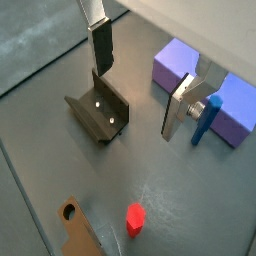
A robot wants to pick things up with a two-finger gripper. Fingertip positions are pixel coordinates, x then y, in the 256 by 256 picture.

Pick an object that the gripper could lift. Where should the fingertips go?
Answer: [[119, 215], [150, 229]]

